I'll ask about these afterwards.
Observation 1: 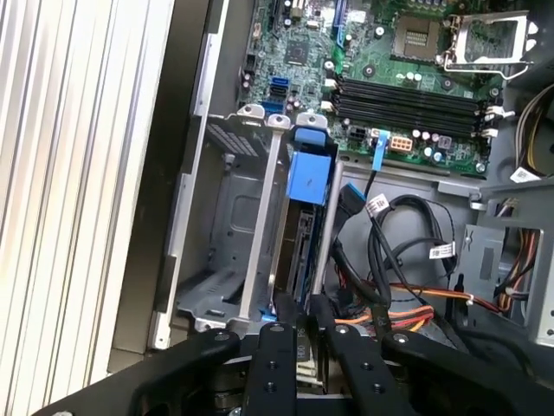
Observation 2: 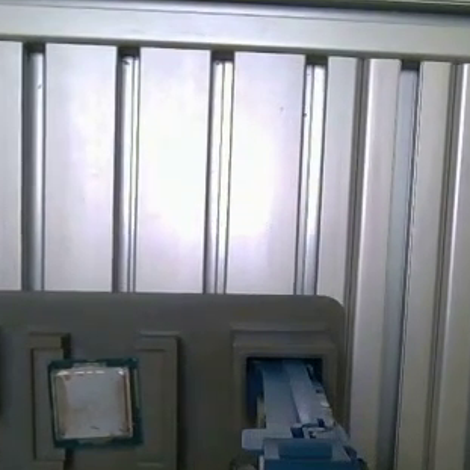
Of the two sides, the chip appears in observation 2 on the left.
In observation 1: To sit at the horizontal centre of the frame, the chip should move left.
